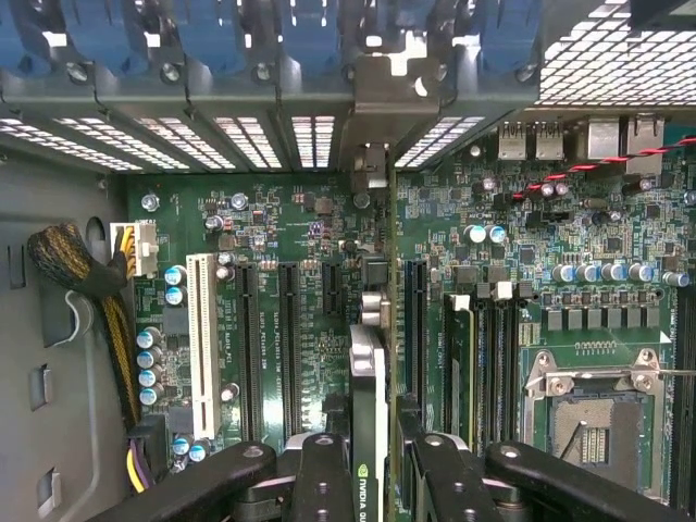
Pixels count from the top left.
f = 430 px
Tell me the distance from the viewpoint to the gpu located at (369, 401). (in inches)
5.4 in
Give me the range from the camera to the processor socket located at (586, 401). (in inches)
8.7 in
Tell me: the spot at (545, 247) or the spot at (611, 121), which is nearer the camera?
the spot at (611, 121)
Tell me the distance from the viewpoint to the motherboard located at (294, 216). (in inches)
8.2 in
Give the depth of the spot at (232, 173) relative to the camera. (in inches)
8.1 in
